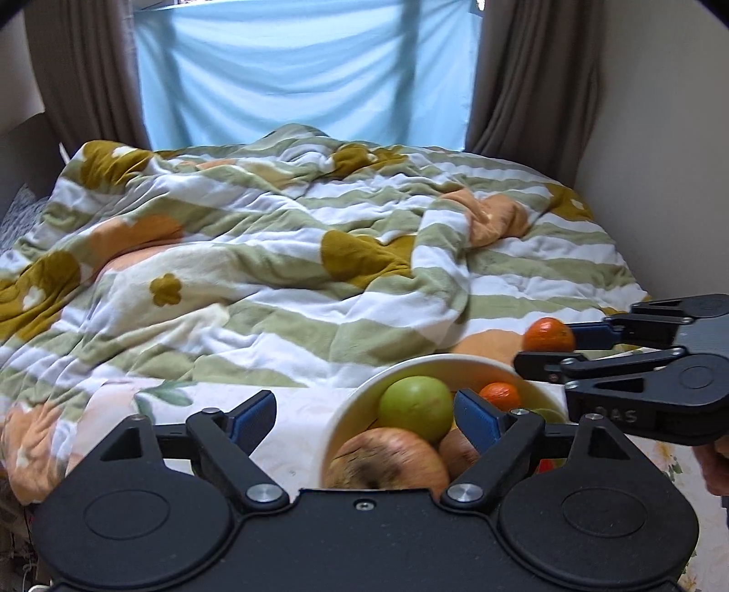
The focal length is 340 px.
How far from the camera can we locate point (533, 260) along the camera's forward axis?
0.661 m

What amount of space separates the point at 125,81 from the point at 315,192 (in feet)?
2.832

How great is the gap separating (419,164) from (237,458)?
3.075 feet

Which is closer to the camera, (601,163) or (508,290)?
(508,290)

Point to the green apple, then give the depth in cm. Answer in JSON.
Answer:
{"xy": [414, 401], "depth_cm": 20.4}

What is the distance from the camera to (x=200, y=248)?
565mm

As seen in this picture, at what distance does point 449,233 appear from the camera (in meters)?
0.608

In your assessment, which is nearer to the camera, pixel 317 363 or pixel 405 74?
pixel 317 363

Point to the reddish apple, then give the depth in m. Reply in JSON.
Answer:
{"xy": [388, 460], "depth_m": 0.160}

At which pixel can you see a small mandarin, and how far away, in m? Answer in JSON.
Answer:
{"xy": [501, 394], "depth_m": 0.219}

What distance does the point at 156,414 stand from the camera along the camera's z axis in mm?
232

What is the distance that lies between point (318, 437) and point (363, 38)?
48.79 inches

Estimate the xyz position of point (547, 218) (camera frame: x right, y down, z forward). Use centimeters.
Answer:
(46.5, -25.8, 75.4)

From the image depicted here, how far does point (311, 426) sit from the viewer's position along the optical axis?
240mm

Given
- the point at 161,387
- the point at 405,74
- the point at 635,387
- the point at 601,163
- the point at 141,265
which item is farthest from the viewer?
the point at 405,74

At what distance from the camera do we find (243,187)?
685mm

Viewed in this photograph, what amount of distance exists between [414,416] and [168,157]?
1116 mm

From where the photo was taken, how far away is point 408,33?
0.863m

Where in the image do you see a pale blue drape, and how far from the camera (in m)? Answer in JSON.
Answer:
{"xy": [301, 68], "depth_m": 0.954}

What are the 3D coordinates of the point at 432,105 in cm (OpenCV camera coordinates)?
(25.2, -81.0, 108.7)

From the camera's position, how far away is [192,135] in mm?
1087

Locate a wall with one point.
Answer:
(660, 160)
